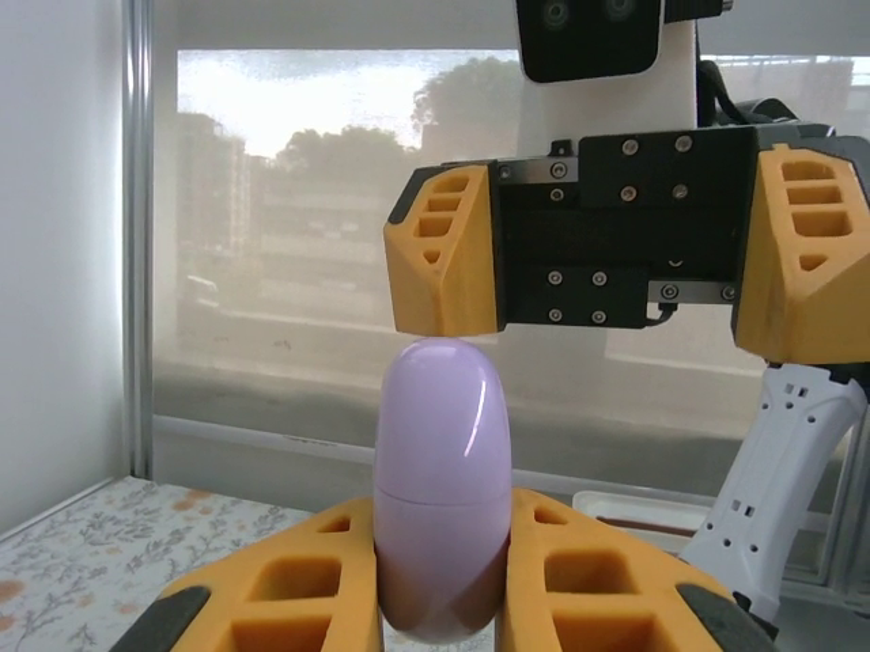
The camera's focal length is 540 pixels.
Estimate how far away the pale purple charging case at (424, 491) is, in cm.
7.5
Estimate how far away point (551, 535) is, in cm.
7.2
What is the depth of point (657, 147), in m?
0.167
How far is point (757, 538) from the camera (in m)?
0.391
